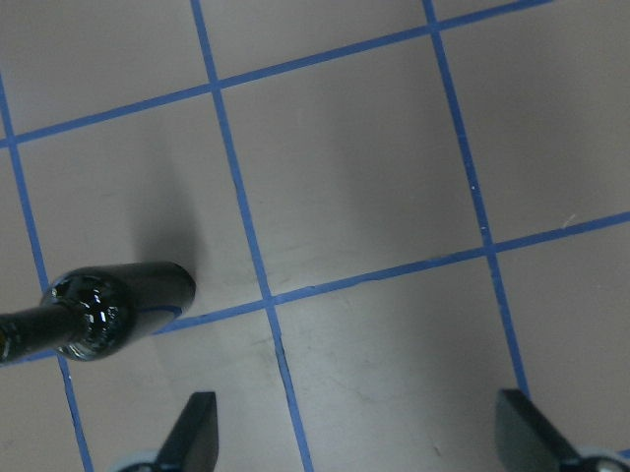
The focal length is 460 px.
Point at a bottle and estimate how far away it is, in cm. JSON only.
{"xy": [96, 309], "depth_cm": 33.1}
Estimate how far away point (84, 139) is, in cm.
50.1
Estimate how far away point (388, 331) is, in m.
0.483
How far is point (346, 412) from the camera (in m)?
0.486
